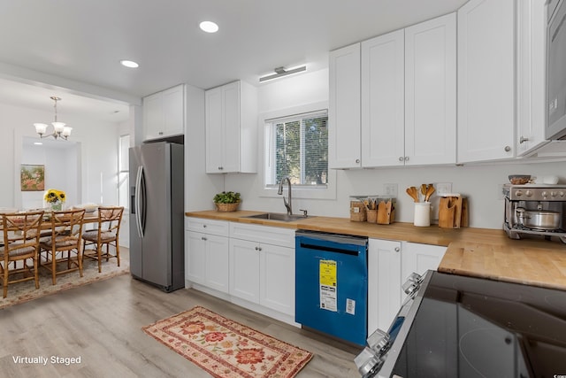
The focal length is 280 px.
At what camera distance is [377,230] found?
2.12m

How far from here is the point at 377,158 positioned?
7.82 ft

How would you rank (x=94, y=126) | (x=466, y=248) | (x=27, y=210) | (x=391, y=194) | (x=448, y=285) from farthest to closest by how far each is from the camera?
(x=94, y=126) → (x=27, y=210) → (x=391, y=194) → (x=466, y=248) → (x=448, y=285)

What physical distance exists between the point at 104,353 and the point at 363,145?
104 inches

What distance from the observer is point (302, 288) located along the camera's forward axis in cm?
236

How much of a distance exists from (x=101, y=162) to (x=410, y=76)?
6.11 metres

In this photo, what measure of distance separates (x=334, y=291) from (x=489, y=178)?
1.47 meters

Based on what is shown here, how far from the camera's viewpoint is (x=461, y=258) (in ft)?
4.48

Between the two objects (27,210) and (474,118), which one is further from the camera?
(27,210)

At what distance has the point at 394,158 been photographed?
2.30 metres

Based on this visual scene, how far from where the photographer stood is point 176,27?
7.29 ft

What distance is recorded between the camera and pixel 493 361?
642 millimetres

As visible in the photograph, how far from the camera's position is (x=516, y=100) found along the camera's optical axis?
165 centimetres

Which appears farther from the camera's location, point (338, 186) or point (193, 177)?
point (193, 177)

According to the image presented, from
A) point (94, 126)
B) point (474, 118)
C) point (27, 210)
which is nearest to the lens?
point (474, 118)

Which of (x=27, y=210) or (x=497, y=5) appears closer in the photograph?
(x=497, y=5)

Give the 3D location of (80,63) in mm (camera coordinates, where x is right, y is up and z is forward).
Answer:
(-2022, 1257, 2844)

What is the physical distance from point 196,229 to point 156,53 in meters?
1.90

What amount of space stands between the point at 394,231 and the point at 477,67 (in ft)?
3.99

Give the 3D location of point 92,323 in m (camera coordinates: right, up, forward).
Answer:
(-1.76, -1.24, 2.62)

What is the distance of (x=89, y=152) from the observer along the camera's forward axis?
5.77 meters

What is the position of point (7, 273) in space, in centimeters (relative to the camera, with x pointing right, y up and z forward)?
(-309, -94, 318)

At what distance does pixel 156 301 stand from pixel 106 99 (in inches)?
103
